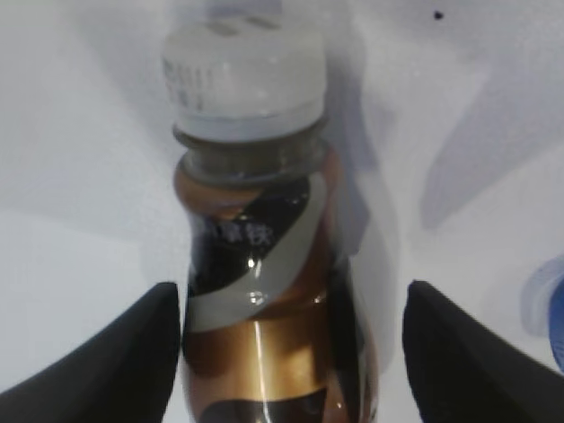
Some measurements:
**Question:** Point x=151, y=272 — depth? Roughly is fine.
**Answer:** I'd estimate 159 mm.

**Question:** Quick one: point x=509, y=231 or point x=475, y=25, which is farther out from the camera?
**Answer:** Point x=509, y=231 is further.

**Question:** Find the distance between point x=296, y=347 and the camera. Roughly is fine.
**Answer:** Roughly 102 mm.

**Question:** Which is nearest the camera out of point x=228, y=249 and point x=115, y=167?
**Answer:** point x=228, y=249

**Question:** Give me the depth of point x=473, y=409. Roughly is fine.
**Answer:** 82 mm.

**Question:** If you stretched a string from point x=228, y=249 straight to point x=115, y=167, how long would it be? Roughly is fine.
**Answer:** Approximately 58 mm.

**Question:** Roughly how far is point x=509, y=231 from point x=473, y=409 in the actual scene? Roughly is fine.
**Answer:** Roughly 69 mm.

